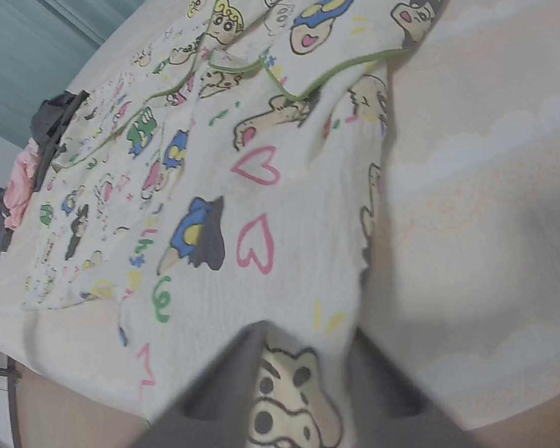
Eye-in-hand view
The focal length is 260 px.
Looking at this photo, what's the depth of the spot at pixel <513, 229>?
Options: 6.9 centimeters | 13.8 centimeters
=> 6.9 centimeters
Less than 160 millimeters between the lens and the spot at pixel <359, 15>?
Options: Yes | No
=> Yes
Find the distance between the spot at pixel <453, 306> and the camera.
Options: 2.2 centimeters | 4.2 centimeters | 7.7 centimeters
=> 7.7 centimeters
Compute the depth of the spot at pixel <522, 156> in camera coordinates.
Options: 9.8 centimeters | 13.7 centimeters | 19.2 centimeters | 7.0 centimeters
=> 7.0 centimeters
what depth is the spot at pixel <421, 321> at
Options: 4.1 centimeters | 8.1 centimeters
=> 8.1 centimeters
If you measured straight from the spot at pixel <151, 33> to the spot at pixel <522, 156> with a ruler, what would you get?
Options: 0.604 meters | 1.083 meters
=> 0.604 meters
